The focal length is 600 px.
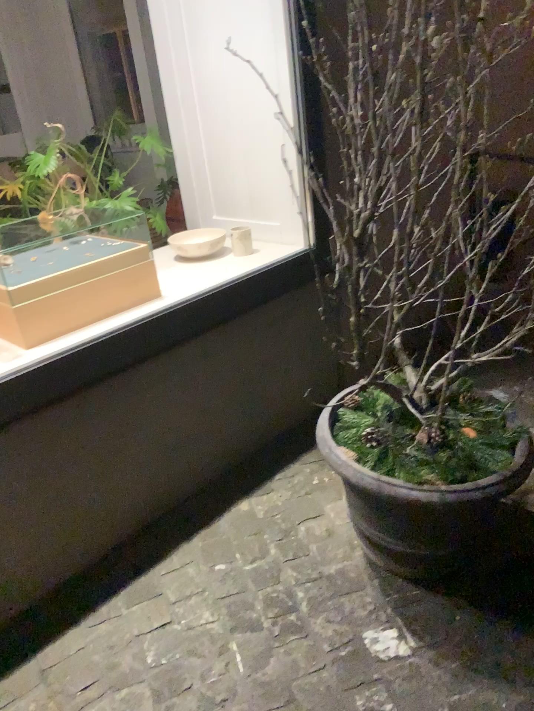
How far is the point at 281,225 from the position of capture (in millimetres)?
2418

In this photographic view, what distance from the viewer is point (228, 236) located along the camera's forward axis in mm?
2438

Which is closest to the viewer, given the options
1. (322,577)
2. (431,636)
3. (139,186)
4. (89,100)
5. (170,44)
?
(431,636)

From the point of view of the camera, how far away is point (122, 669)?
1.46 metres

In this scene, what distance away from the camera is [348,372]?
2.36m

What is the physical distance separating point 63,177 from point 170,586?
1.66m

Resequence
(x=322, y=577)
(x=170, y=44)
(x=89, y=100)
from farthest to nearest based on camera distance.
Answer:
1. (x=170, y=44)
2. (x=89, y=100)
3. (x=322, y=577)

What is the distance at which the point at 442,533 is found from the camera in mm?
1553

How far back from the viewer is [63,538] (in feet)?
5.51

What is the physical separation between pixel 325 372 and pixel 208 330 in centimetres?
69

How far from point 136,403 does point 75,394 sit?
206 millimetres

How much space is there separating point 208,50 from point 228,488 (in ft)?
5.53

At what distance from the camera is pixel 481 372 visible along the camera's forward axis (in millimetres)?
1858

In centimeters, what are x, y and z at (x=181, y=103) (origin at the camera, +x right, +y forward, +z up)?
(-36, 255, 105)

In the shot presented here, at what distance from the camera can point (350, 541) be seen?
70.7 inches

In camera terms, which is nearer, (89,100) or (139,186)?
(89,100)

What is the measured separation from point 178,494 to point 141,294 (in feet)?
2.20

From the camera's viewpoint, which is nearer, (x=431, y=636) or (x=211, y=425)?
(x=431, y=636)

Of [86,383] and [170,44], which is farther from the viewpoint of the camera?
[170,44]

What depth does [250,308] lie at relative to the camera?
2027 millimetres

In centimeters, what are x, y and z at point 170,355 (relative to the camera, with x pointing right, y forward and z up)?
(-29, 182, -2)

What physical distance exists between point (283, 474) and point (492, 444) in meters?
0.79

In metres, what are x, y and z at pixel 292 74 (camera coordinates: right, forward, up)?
(0.09, 2.05, 0.94)
